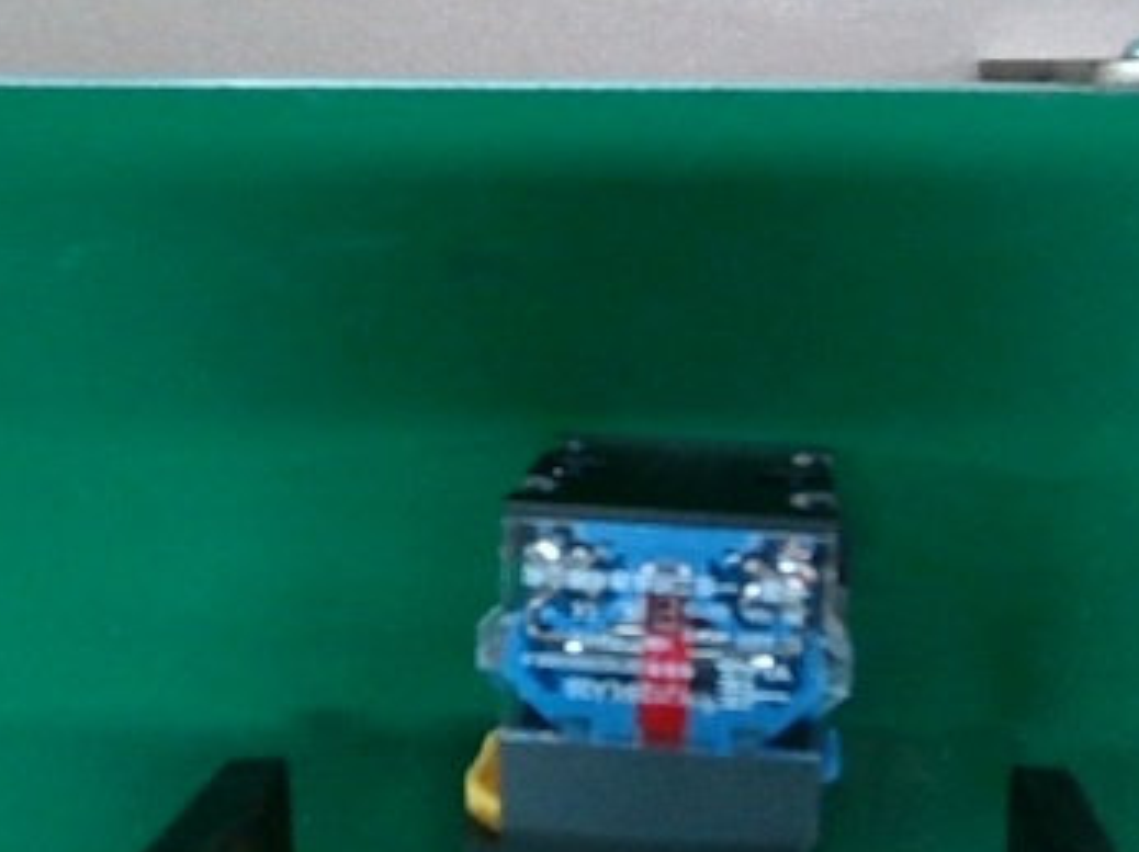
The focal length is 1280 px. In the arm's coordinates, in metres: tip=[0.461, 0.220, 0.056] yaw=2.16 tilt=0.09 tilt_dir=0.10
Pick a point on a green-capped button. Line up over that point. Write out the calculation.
Green-capped button: pixel (666, 771)
Where the gripper would land: (662, 804)
Offset right in the picture ≈ 0.006 m
Offset up in the picture ≈ 0.026 m
Picture right, in the arm's axes = (cos(yaw), sin(yaw)) = (cos(2.16), sin(2.16)) = (-0.556, 0.831)
Picture up, in the arm's axes = (-sin(yaw), cos(yaw)) = (-0.831, -0.556)
Move = offset right · picture right + offset up · picture up = 0.006 · (-0.556, 0.831) + 0.026 · (-0.831, -0.556) = (-0.025, -0.009) m
Target = tip + move = (0.461, 0.220) + (-0.025, -0.009) = (0.436, 0.211) m
Distance to move = √((-0.025)² + (-0.009)²) = 0.027 m
Already lined up (within 0.02 m)? 0.027 ≥ 0.02, so no
